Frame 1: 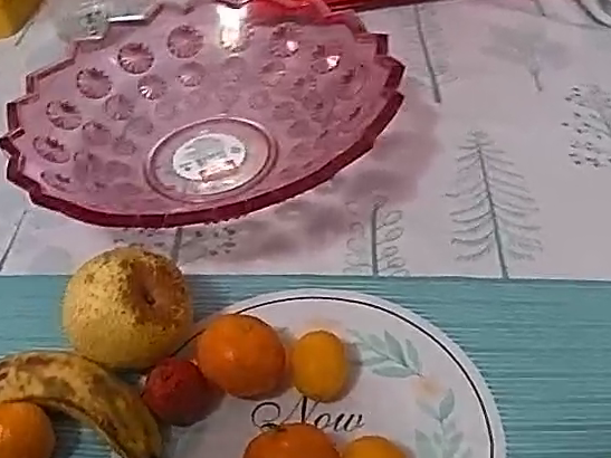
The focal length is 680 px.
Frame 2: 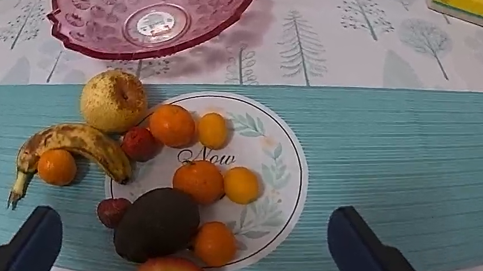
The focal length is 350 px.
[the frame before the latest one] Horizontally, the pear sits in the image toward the left.
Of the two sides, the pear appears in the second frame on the left.
